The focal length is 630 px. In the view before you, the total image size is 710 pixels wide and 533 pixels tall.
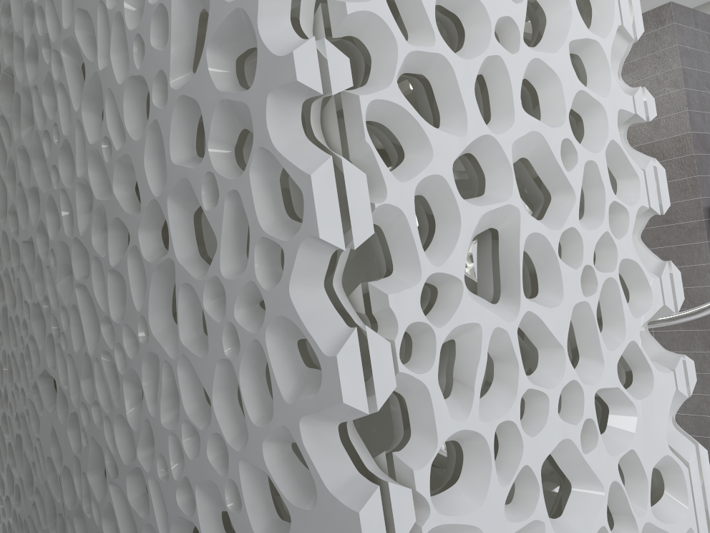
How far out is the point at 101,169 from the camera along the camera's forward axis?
6.30 ft

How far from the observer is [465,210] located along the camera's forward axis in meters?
1.27

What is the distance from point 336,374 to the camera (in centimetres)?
104

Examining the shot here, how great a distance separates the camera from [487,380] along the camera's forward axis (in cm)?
144

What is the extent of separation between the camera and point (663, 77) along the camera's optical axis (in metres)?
3.91

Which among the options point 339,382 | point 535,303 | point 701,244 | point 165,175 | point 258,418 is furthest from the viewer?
point 701,244

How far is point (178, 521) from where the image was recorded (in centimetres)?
167

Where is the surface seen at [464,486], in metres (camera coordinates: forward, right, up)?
(1.25, 0.22, -0.43)

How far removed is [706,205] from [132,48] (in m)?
3.53

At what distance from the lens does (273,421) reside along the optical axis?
48.0 inches

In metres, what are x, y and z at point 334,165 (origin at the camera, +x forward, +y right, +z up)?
(1.18, -0.04, 0.19)

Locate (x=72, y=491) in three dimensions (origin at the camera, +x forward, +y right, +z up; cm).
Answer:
(259, -115, -92)

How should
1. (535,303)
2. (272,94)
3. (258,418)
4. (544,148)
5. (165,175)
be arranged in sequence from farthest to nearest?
(165,175)
(544,148)
(535,303)
(258,418)
(272,94)

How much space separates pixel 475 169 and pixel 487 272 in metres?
0.24

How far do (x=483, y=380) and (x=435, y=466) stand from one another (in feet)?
4.17

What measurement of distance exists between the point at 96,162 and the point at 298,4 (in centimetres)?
98

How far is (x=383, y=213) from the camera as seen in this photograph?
1.16 m

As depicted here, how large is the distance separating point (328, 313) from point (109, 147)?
1.05m

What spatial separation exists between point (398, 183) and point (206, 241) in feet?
1.89

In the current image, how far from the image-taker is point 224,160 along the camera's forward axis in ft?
4.32

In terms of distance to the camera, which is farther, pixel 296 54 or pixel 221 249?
pixel 221 249

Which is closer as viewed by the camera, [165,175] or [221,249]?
[221,249]

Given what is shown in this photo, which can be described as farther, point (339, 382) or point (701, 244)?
point (701, 244)
